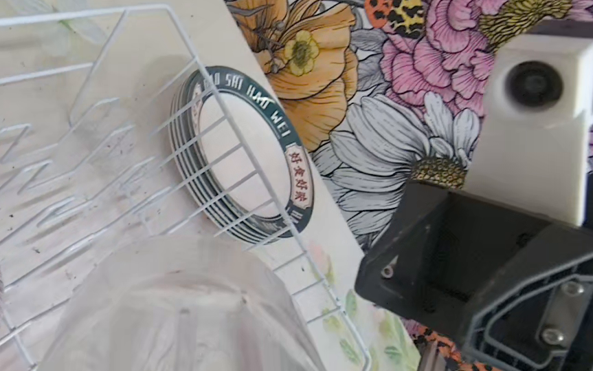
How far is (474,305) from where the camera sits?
19.3 cm

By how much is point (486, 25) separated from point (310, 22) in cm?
23.5

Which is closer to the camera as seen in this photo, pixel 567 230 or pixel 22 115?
pixel 567 230

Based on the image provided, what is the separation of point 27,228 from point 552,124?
0.32m

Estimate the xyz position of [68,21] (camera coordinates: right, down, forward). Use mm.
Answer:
(-230, -156, 431)

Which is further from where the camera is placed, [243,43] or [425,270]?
[243,43]

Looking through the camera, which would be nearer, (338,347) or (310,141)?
(338,347)

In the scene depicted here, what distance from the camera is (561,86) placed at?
0.22 metres

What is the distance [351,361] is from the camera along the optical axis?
60.7 centimetres

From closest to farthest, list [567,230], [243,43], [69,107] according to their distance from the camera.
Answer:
[567,230], [69,107], [243,43]

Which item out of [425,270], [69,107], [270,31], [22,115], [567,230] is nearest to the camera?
[567,230]

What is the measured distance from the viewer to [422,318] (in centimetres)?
25.9

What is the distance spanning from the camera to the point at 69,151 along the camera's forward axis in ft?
1.22

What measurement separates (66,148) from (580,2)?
1.986ft

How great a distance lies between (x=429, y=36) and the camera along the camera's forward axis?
0.70 metres

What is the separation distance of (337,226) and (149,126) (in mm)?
346

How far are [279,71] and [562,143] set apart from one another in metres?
0.60

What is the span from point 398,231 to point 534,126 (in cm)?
7.2

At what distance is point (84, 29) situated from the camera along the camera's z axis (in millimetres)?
446

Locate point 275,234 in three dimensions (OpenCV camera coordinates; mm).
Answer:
(-27, 49, 506)

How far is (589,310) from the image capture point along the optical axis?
0.772 feet

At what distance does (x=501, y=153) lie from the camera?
0.25m

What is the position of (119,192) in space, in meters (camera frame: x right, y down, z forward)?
(-0.164, 0.005, 0.401)
